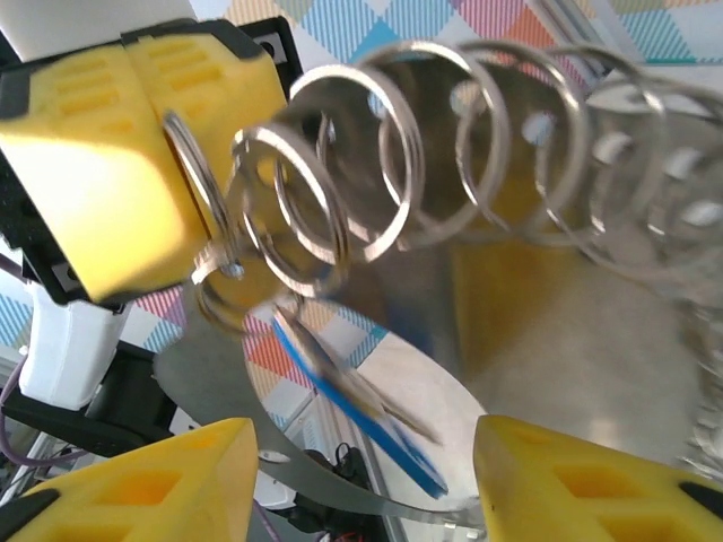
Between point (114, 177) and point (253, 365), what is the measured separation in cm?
83.4

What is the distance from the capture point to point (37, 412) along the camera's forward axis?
1.230 ft

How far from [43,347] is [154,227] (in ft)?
1.096

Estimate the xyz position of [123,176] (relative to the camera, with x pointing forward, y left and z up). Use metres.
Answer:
(0.066, 0.035, 0.014)

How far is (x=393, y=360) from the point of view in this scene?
76.4cm

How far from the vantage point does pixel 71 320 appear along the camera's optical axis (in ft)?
1.000

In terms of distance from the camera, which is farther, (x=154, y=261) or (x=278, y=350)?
(x=278, y=350)

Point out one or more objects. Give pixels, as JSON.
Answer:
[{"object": "loop-fringed grey metal keyring", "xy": [380, 186]}, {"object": "blue-tagged silvery key", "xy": [359, 409]}]

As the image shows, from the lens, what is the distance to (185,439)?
0.264 feet

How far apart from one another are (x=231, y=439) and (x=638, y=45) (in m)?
0.826

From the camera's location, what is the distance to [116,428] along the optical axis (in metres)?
0.410

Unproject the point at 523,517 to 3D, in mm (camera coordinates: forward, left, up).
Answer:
(67, -26, -37)

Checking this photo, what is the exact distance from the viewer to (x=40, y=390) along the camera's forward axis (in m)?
0.366

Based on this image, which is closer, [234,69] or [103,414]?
[234,69]

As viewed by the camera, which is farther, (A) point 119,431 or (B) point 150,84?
(A) point 119,431

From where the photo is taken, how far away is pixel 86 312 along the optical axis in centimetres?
30.0

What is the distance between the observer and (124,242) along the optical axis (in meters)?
0.073

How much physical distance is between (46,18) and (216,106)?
8.4 centimetres
